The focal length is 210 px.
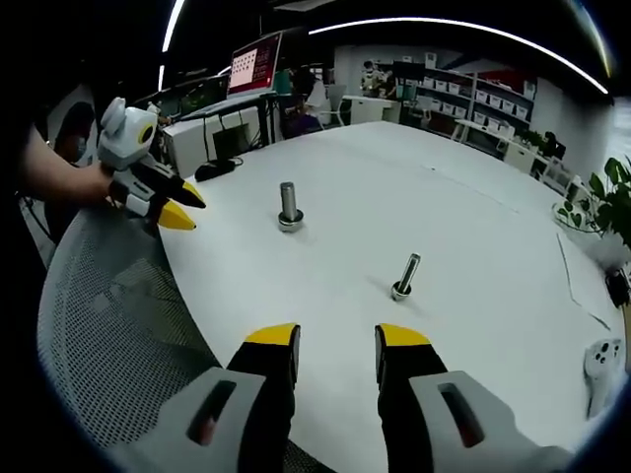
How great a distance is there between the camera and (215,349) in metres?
0.160

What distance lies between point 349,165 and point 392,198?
0.173 meters

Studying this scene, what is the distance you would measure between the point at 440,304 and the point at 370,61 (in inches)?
224.87

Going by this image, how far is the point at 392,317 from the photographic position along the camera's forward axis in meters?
0.191

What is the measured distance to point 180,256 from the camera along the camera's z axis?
25.4 cm

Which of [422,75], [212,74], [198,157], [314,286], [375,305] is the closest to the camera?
[375,305]

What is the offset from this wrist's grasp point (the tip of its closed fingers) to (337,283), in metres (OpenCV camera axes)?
(0.000, -0.002, 0.098)

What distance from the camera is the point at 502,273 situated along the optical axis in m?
0.220

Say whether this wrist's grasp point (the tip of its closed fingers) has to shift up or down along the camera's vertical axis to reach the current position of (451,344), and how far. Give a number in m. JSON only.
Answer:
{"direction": "down", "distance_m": 0.054}

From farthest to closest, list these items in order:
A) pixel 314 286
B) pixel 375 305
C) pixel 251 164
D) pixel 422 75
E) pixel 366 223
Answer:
pixel 422 75, pixel 251 164, pixel 366 223, pixel 314 286, pixel 375 305

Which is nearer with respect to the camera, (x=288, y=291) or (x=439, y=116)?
(x=288, y=291)

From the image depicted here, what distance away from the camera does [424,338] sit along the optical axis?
8.2 cm

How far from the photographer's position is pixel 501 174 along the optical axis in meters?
0.531

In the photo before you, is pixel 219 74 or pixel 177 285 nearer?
pixel 177 285

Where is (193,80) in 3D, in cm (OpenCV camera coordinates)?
(-318.4, -369.1, 312.8)

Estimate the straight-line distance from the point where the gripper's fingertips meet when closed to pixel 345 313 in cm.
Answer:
7.3

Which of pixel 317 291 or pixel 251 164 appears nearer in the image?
pixel 317 291

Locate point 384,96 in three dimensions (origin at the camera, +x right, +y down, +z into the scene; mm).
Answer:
(1227, -3009, 3659)

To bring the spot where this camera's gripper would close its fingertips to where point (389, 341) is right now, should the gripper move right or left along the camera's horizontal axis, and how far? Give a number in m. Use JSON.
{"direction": "right", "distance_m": 0.018}

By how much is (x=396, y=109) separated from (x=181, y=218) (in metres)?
4.252

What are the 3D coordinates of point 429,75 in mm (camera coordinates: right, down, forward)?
(2579, -4039, 3621)

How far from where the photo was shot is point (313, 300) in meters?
0.209

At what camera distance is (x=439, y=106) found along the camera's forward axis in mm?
3878

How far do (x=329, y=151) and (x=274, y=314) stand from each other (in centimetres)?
50.1

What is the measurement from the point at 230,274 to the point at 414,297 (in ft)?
0.716

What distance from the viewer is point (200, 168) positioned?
44.9 cm

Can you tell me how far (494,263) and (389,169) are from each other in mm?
322
